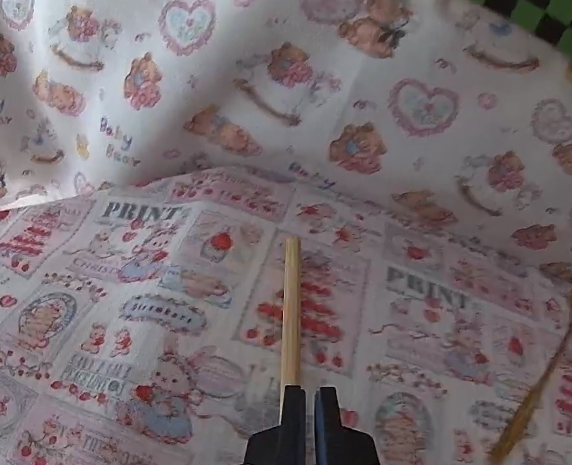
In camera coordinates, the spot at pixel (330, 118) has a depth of 20.9 centimetres.
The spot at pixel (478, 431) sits 15.2 centimetres from the camera.
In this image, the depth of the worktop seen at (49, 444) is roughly 11.7 centimetres.
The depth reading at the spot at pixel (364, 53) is 18.2 centimetres.
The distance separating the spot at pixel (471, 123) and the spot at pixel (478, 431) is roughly 15.8 centimetres.
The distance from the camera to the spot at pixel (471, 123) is 19.1 centimetres.
